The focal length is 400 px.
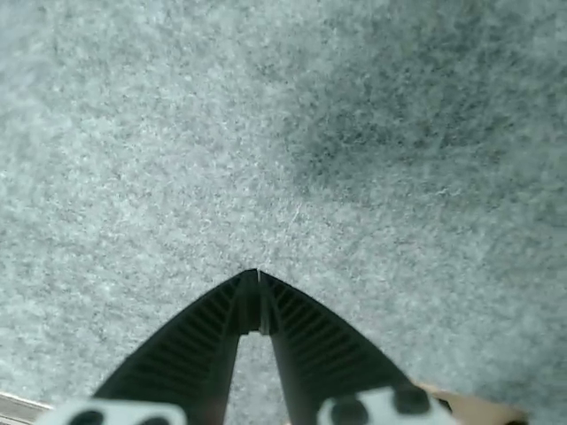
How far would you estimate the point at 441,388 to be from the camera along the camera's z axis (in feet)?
0.652

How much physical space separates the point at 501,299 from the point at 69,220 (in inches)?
7.63

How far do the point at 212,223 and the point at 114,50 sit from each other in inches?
2.91

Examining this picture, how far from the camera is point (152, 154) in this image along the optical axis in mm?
158

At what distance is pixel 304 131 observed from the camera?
15.5cm

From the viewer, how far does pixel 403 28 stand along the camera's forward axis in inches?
5.59

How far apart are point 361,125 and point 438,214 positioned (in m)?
0.051

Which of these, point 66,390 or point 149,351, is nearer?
point 149,351

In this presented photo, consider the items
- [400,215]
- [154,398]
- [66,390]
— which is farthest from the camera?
[66,390]

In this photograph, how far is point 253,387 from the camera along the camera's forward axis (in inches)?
8.06

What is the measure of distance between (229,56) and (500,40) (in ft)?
0.320

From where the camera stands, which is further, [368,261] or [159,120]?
[368,261]

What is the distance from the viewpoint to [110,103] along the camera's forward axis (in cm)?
15.1

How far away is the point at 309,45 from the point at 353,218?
0.229ft

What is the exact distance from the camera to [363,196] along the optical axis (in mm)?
165

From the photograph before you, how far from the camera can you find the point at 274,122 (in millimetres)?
154

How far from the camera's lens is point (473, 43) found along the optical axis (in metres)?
0.144

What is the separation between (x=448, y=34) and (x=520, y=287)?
0.379 ft

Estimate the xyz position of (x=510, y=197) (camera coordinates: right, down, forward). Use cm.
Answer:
(9.4, -0.7, 16.6)

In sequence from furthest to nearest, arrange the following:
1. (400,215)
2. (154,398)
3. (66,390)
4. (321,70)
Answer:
(66,390), (400,215), (321,70), (154,398)

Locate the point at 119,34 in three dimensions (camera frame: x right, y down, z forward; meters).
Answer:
(-0.058, -0.063, 0.142)

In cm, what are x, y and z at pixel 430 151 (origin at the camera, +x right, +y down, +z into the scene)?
(5.8, -2.5, 15.9)

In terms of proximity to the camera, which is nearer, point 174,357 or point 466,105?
point 174,357
